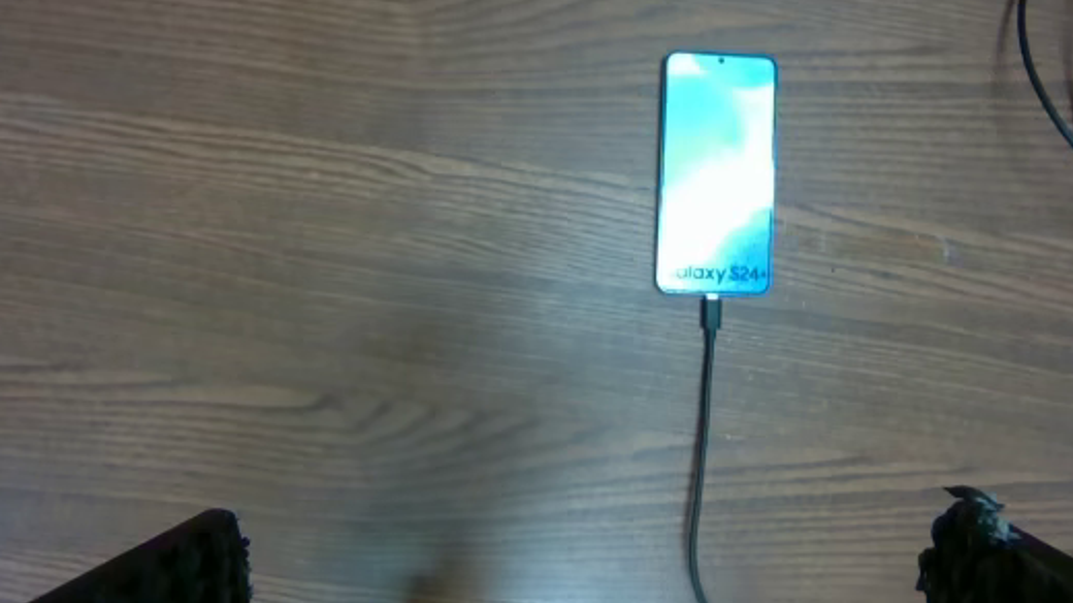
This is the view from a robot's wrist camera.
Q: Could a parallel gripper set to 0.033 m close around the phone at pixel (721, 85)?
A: No
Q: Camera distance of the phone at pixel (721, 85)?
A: Approx. 43.8 cm
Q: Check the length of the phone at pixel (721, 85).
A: Approx. 15.5 cm
